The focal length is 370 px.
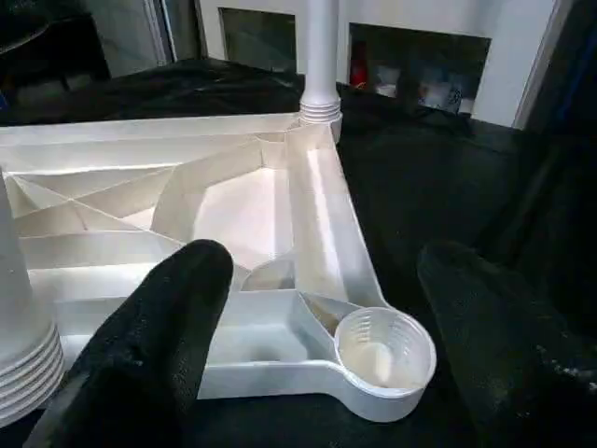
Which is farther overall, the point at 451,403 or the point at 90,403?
the point at 451,403

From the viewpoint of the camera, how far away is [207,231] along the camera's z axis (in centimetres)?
33.9

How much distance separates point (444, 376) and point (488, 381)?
16.0 cm

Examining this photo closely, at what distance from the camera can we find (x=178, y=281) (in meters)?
0.077

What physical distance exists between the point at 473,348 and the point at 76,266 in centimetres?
30.8

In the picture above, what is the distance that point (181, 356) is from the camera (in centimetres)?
7.2

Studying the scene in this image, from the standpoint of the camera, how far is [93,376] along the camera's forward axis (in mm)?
57

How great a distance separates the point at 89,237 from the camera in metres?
0.289

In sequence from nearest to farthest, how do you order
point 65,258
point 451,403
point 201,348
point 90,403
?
1. point 90,403
2. point 201,348
3. point 451,403
4. point 65,258

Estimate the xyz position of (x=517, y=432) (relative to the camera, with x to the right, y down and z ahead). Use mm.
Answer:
(38, 37, 66)

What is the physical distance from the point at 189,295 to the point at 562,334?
0.230 feet

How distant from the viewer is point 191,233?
336 millimetres

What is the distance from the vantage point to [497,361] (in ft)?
0.233

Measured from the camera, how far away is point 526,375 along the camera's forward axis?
0.064 m

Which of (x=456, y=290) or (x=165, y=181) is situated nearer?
(x=456, y=290)

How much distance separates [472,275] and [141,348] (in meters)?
0.068

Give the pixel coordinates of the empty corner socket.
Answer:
(384, 351)

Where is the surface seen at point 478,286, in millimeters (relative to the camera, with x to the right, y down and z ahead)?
(38, 12, 78)

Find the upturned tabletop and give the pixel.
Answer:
(234, 215)
